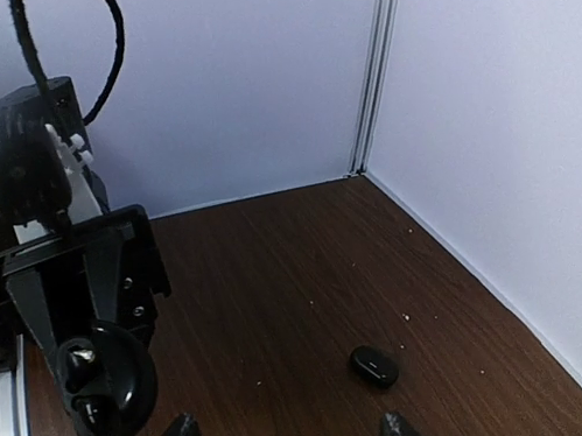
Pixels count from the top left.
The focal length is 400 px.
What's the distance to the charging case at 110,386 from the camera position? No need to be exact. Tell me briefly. 125 mm.
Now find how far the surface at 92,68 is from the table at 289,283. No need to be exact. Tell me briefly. That's roughly 456 mm.
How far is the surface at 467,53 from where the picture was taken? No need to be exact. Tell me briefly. The depth is 589 mm.
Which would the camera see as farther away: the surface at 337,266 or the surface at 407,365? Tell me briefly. It would be the surface at 337,266.
